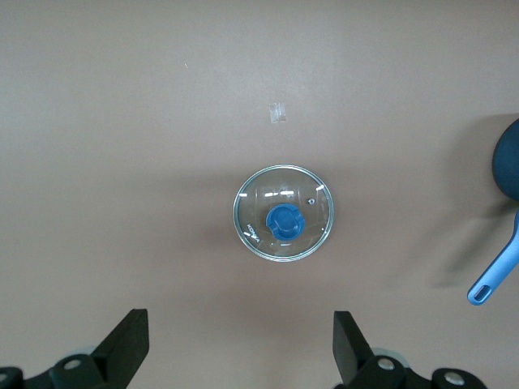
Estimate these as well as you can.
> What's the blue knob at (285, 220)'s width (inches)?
Approximately 2.1 in
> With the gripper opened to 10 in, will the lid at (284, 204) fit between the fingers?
Yes
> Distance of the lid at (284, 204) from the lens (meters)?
Approximately 0.537 m
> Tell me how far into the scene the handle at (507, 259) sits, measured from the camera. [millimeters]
Approximately 466 mm
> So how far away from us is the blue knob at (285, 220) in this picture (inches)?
Approximately 19.4 in
